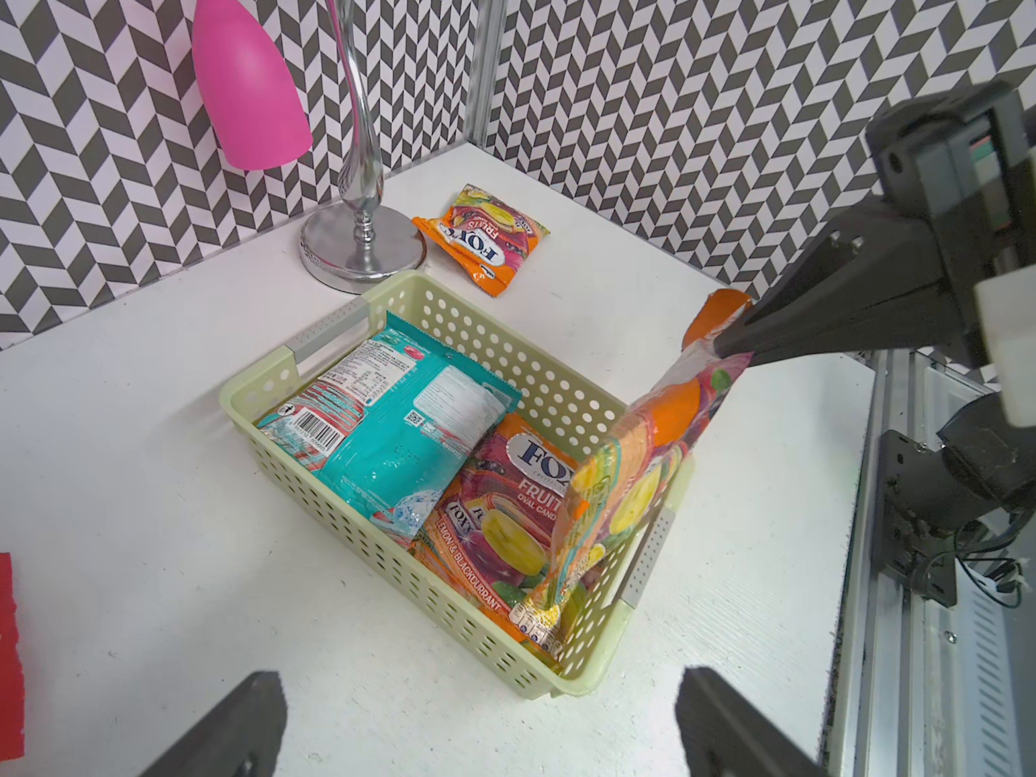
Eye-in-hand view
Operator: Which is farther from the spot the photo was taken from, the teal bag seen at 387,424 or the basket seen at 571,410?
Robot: Checking the teal bag seen at 387,424 against the basket seen at 571,410, the farther from the camera turns out to be the basket.
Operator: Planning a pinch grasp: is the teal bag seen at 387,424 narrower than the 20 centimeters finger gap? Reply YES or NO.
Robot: YES.
